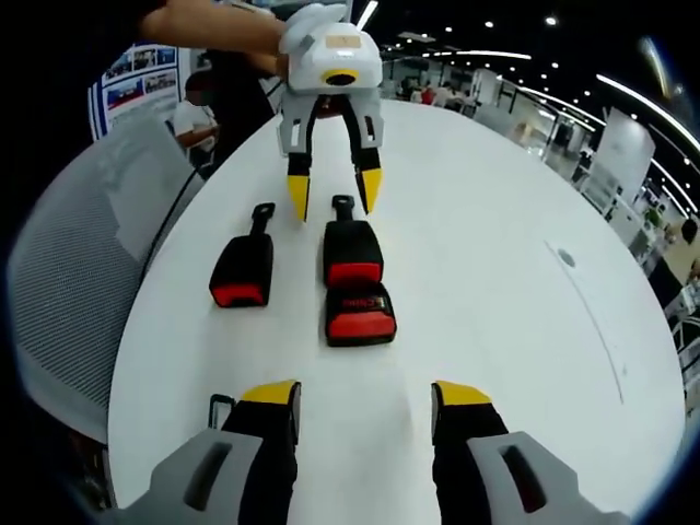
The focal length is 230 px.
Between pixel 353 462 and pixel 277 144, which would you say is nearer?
pixel 353 462

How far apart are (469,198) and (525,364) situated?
0.281 m

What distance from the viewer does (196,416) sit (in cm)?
11.9

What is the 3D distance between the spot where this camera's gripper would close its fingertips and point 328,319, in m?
0.052

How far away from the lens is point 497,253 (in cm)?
26.1

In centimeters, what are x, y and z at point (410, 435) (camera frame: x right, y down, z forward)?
(3.7, 11.5, 13.0)

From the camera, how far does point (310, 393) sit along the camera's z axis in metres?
0.147

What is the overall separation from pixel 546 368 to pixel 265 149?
0.626m

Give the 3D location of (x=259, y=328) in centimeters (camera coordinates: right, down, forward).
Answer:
(-8.1, 4.7, 17.7)

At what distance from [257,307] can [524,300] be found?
0.279m

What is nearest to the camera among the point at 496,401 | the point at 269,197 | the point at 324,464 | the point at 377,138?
the point at 324,464

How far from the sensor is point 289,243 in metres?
0.245

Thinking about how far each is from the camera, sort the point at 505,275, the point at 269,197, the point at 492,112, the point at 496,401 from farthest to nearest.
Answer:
the point at 492,112 → the point at 269,197 → the point at 505,275 → the point at 496,401

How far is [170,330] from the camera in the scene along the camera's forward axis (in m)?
0.162

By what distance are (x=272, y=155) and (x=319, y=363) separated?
1.417 ft

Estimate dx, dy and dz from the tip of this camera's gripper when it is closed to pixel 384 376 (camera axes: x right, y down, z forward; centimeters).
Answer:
(1.6, 1.6, 3.4)

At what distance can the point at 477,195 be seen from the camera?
360mm

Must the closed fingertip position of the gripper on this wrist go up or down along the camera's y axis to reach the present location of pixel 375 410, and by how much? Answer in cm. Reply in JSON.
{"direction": "down", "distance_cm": 3.6}

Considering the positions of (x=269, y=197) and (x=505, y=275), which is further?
(x=269, y=197)

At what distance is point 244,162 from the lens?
403 mm

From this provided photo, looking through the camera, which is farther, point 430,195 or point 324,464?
point 430,195

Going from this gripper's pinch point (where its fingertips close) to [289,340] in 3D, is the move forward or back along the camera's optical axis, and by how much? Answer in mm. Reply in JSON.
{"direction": "forward", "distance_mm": 48}

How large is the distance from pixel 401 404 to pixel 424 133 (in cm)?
72.1

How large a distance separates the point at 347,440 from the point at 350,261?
0.137m

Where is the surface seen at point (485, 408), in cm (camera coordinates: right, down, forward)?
(5.1, 5.5, 7.1)

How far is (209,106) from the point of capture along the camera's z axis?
99.8cm

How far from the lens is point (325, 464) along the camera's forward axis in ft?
0.373
